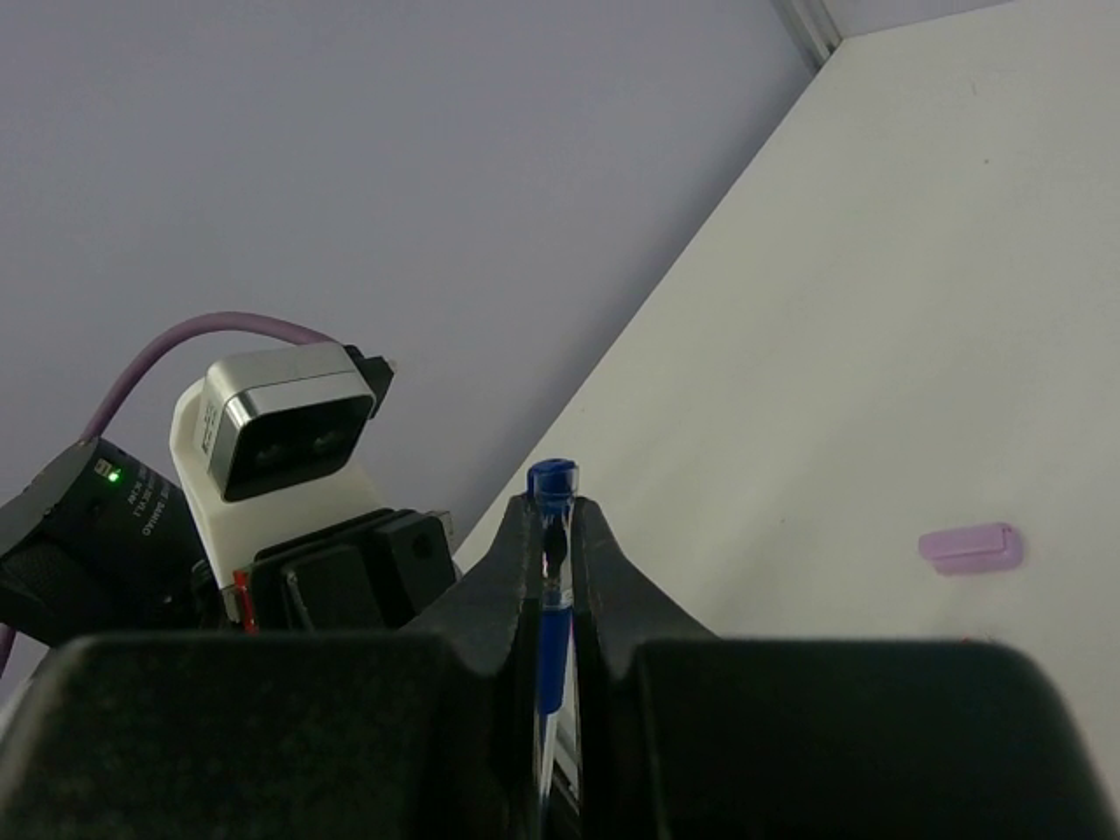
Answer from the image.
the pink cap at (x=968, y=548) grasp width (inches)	0.9
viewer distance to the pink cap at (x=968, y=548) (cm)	35.4
